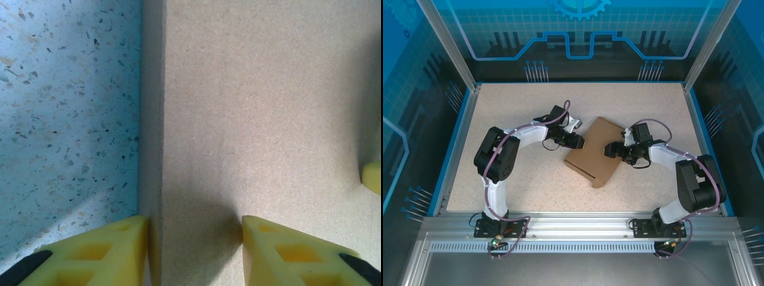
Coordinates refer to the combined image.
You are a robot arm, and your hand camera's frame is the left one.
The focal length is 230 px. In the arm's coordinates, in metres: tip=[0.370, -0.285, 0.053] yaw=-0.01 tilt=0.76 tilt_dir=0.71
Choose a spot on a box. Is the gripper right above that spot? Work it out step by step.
Box: pixel (268, 119)
Where the gripper would land: (193, 227)
Offset right in the picture ≈ 0.034 m
Offset up in the picture ≈ 0.044 m
Picture right, in the arm's axes = (cos(yaw), sin(yaw)) = (cos(-0.01), sin(-0.01)) = (1.000, -0.010)
Picture up, in the arm's axes = (-sin(yaw), cos(yaw)) = (0.010, 1.000)
Move = offset right × picture right + offset up × picture up = 0.034 × (1.000, -0.010) + 0.044 × (0.010, 1.000) = (0.034, 0.044) m
New position = tip + move = (0.370, -0.285) + (0.034, 0.044) = (0.404, -0.241) m
Distance to move = √(0.034² + 0.044²) = 0.056 m
Lined up (within 0.02 m)? 0.056 ≥ 0.02, so no
